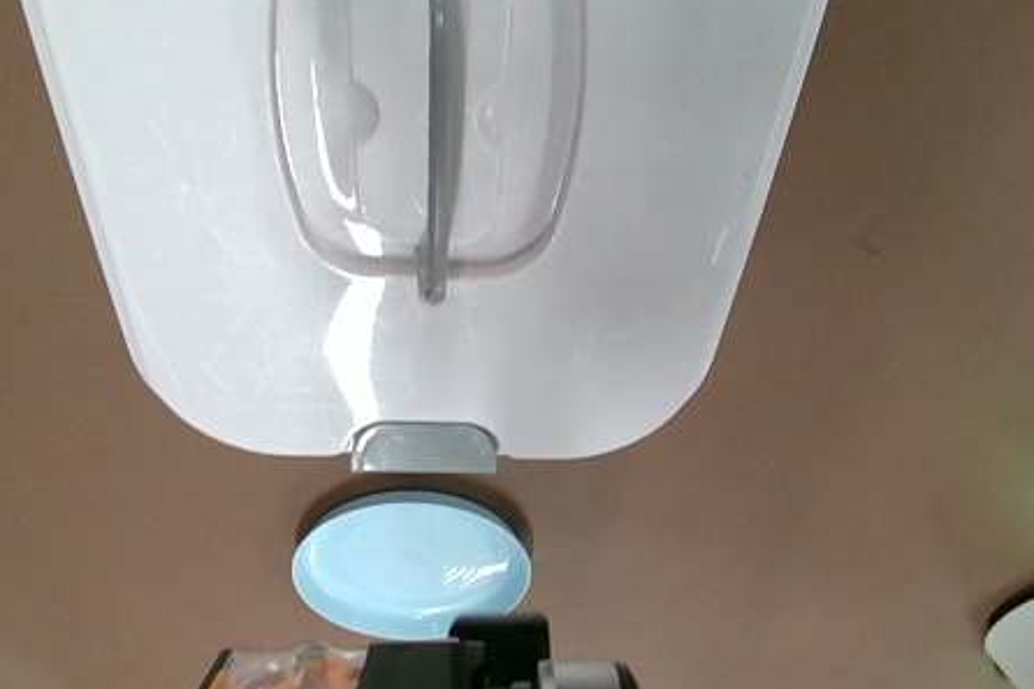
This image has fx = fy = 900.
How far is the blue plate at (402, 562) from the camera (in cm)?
69.8
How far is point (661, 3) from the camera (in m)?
0.26
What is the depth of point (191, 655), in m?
0.81
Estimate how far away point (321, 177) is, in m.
0.30
